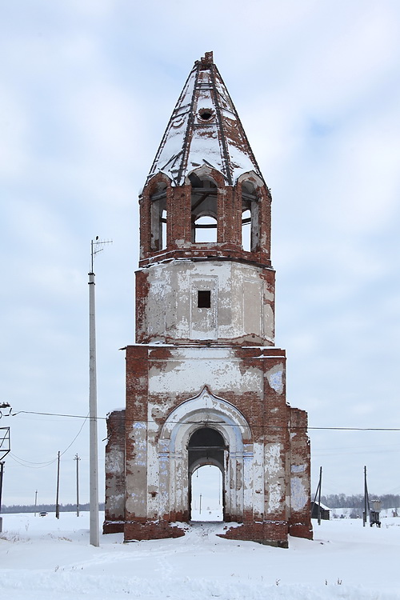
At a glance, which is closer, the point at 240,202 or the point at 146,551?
the point at 146,551

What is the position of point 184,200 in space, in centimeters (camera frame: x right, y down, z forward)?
(-48, -307, 2441)

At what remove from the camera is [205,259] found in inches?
946

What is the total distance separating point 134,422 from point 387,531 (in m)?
14.0

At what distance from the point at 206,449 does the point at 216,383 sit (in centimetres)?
194

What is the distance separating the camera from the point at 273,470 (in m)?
22.5

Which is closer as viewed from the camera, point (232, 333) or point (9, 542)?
point (9, 542)

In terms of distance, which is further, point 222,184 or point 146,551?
point 222,184

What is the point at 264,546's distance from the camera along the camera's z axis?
21.5 meters

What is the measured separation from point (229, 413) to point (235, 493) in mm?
2261

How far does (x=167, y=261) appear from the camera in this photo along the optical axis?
2427 cm

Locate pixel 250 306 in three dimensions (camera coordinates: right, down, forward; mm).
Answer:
(1528, 208, 24203)

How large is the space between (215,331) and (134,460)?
4.45 m

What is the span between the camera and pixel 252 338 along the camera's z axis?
24031 millimetres

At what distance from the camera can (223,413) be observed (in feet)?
75.6

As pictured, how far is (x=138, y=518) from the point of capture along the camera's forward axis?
2208cm

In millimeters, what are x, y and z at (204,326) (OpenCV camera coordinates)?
(132, 780, 23750)

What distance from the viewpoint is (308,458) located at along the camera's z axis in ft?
80.5

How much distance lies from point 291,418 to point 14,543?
9357mm

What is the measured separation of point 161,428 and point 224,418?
73.1 inches

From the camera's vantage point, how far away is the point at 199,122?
2612 cm
